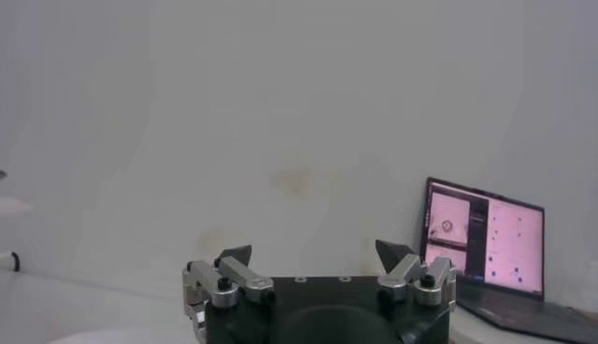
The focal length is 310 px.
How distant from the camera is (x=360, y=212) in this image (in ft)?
2.45

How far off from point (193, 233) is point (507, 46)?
95.1cm

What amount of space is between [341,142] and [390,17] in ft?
1.15

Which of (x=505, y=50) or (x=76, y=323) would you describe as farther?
(x=505, y=50)

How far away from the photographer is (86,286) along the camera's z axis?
0.63m

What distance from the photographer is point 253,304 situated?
0.15 m

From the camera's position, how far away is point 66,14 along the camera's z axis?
2.214 ft

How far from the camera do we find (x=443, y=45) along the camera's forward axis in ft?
2.63

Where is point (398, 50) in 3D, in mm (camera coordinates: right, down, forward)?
(247, -322, 780)

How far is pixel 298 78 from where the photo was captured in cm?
73.6

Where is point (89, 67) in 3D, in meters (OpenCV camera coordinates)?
(-0.469, -0.243, 0.674)

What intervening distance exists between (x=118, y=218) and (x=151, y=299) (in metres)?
0.19

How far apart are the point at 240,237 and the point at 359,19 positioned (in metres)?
0.61

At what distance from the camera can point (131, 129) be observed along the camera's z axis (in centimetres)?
67.8

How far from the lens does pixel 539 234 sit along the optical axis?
802mm

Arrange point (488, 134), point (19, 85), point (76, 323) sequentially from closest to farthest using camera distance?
1. point (76, 323)
2. point (19, 85)
3. point (488, 134)

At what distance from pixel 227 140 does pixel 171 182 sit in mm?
155

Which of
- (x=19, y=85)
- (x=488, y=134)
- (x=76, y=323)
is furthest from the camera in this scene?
(x=488, y=134)

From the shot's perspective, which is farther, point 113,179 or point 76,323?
point 113,179

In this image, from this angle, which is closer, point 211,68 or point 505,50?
point 211,68

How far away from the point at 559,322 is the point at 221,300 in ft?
2.33

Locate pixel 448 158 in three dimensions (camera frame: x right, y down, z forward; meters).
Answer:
(0.381, -0.050, 0.792)

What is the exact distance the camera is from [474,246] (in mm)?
753
